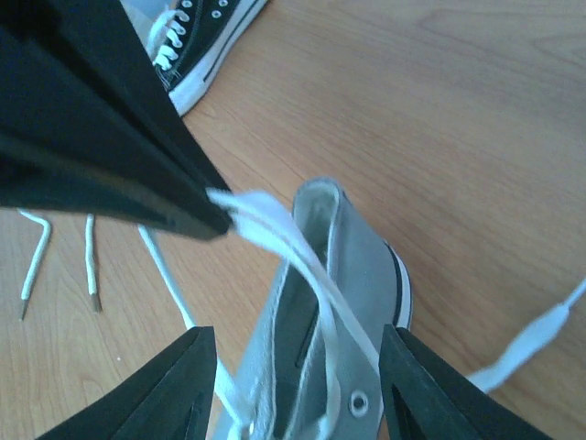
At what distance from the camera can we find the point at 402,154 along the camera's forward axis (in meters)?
0.234

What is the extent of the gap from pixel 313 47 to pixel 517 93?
7.31 inches

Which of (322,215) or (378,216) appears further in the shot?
(378,216)

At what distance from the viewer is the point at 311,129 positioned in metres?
0.279

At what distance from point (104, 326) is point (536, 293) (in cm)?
27.2

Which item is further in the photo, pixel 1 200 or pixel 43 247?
pixel 43 247

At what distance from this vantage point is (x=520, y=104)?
0.712ft

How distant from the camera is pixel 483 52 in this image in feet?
0.817

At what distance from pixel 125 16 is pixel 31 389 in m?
0.288

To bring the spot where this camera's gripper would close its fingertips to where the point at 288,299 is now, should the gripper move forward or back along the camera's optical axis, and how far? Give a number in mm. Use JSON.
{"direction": "forward", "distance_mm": 49}

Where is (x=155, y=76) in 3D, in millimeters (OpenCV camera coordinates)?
(-34, -35, 87)

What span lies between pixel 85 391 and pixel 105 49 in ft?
0.797

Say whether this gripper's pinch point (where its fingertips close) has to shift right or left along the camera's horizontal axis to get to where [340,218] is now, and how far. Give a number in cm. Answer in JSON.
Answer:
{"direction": "right", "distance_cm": 1.8}

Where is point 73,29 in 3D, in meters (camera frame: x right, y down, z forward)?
(-0.044, -0.038, 0.071)

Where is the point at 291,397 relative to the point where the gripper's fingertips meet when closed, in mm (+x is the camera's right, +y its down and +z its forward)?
(-2, 30, 32)

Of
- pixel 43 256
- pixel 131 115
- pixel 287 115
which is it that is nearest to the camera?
pixel 131 115

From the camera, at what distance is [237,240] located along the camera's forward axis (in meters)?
0.252

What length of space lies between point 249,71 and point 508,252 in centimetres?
28.8

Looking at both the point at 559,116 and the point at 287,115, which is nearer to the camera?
the point at 559,116

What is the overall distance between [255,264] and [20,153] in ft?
0.580

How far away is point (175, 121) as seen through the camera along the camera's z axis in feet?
0.303

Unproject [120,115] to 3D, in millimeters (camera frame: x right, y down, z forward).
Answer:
(-40, -24, 81)

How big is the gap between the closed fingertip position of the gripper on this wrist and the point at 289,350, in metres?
0.047

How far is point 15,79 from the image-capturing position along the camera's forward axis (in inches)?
2.43

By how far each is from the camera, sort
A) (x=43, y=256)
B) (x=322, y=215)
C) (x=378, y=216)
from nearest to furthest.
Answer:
1. (x=322, y=215)
2. (x=378, y=216)
3. (x=43, y=256)

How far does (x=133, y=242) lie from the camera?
0.970 ft

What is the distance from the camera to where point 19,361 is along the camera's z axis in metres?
0.277
